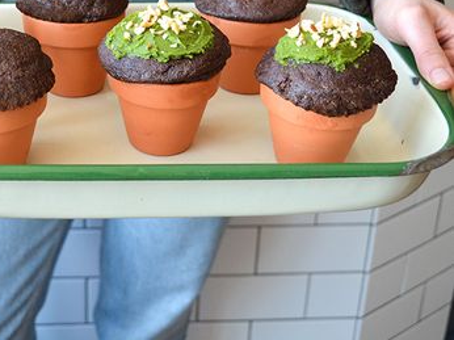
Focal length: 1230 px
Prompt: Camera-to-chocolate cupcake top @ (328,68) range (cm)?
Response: I'd say 72.3 centimeters.

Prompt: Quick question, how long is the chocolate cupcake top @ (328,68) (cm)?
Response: 8.1 centimeters or so.

